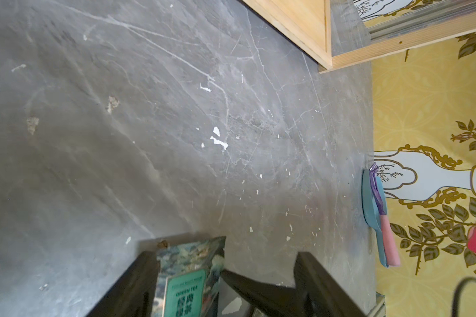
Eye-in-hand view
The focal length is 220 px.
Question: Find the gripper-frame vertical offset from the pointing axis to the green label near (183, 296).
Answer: Down: 3.8 inches.

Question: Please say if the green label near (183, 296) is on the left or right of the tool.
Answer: Left.

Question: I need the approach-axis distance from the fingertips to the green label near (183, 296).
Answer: Approx. 1.7 inches.

